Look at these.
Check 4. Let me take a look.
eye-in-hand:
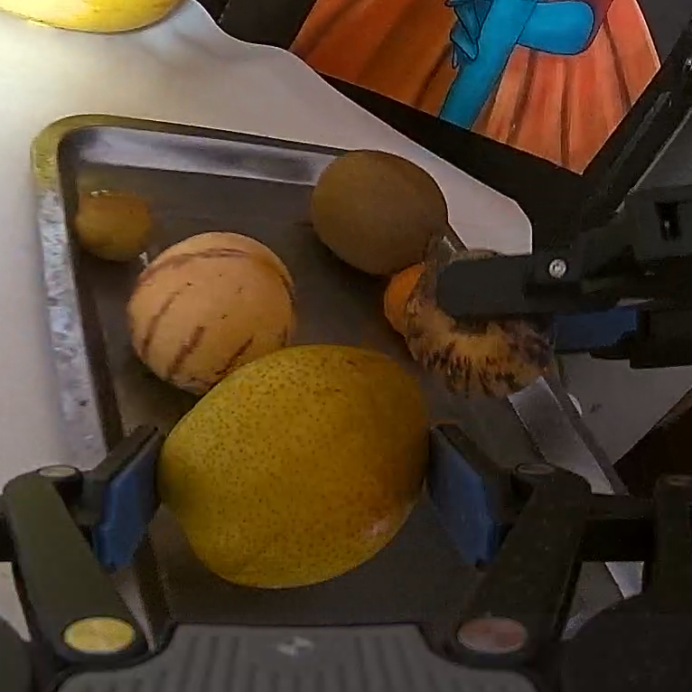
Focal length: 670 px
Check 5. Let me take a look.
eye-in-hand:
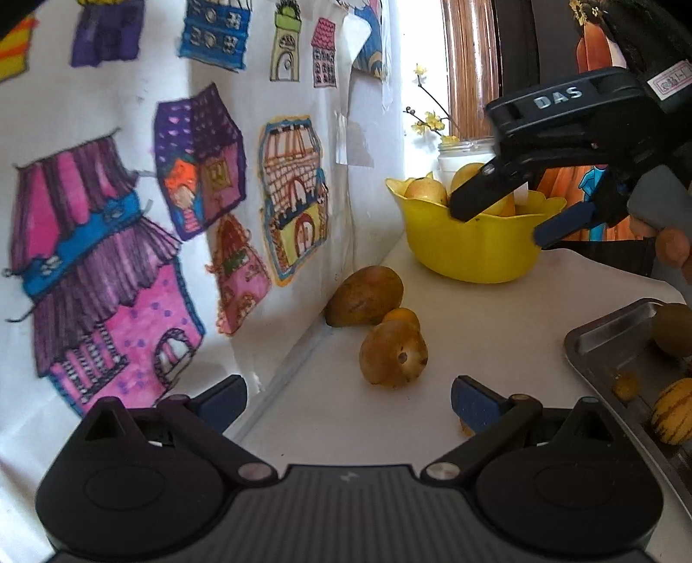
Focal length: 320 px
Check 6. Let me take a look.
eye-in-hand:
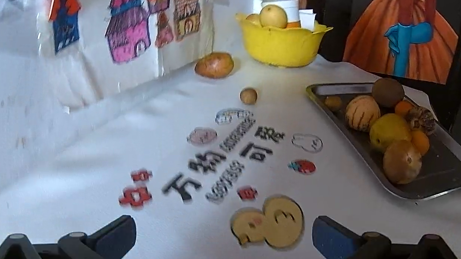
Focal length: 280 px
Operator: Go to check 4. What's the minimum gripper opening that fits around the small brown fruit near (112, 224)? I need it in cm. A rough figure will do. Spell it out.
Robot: Three centimetres.
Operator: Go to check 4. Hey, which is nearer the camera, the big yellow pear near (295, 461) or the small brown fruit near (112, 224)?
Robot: The big yellow pear.
